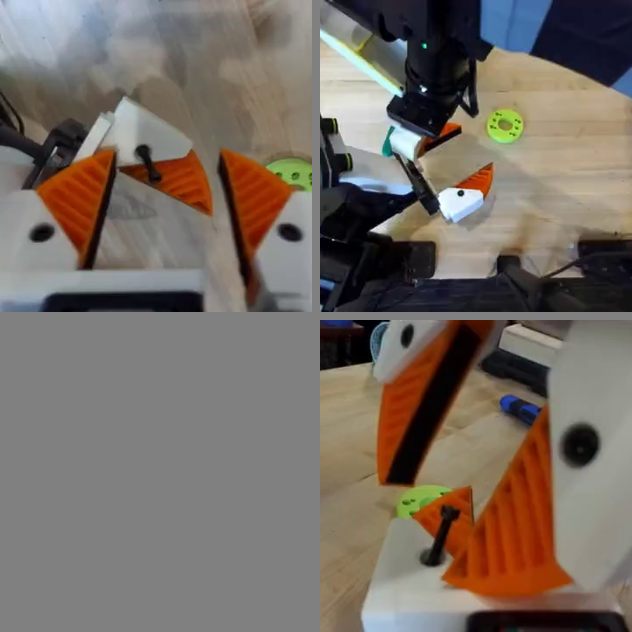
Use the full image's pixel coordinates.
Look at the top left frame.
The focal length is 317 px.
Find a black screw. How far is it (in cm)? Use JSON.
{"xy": [147, 163], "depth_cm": 20.2}
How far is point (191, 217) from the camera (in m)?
0.408
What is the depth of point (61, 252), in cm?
10.7
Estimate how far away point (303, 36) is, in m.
0.327
